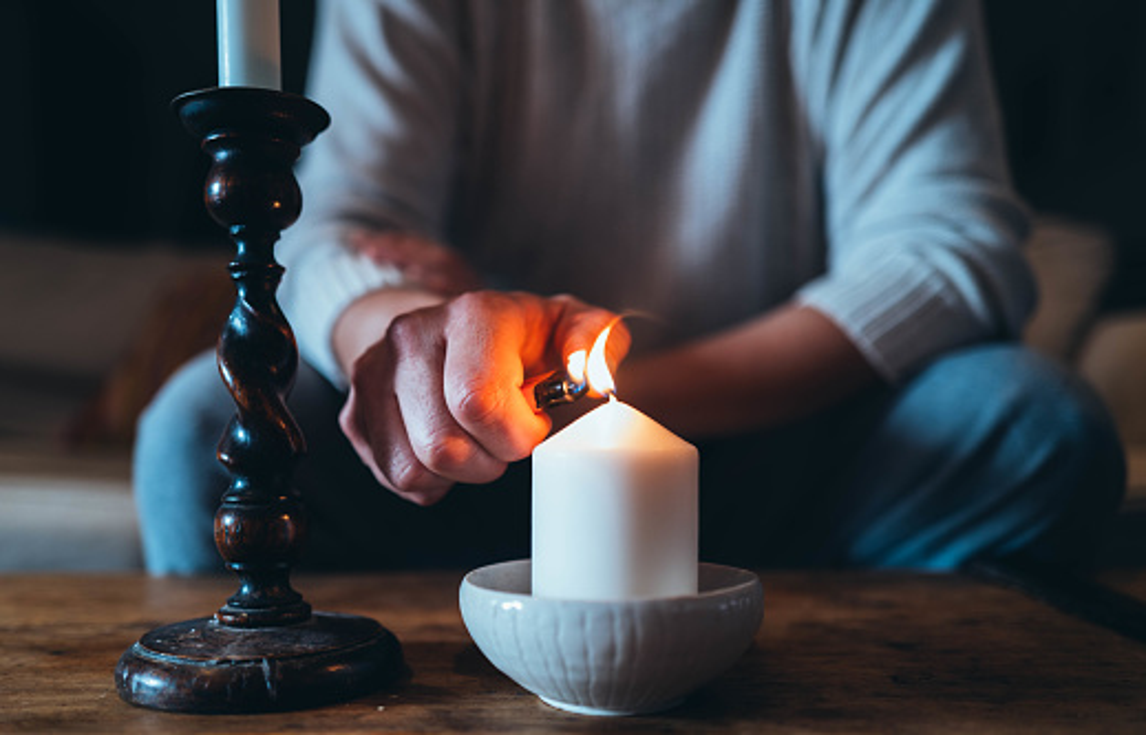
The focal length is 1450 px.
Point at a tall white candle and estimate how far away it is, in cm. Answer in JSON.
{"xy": [614, 510], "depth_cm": 58.2}
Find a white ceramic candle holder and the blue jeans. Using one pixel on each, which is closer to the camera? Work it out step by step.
White ceramic candle holder: pixel (612, 638), depth ≈ 55.4 cm
Blue jeans: pixel (758, 491), depth ≈ 100.0 cm
Depths: 55.4 < 100.0
Answer: white ceramic candle holder
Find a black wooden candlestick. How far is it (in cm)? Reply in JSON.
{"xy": [257, 455], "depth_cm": 61.9}
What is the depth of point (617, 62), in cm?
109.6
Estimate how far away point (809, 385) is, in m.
0.973
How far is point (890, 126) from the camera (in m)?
1.046
